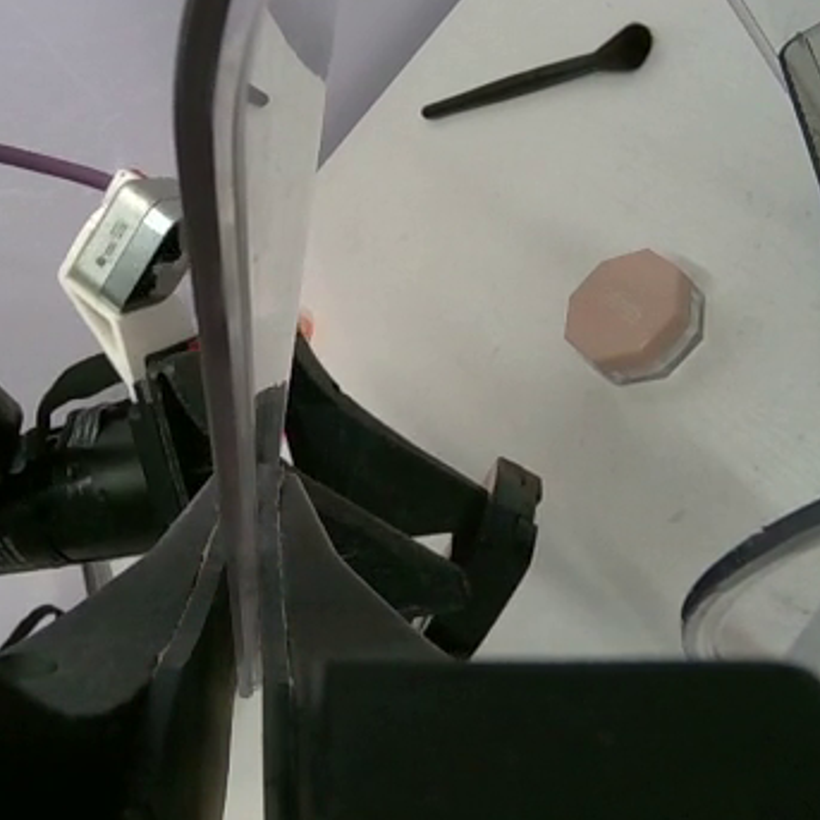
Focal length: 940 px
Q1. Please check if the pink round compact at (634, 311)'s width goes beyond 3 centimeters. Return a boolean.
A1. True

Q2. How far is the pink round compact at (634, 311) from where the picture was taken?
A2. 47.4 centimeters

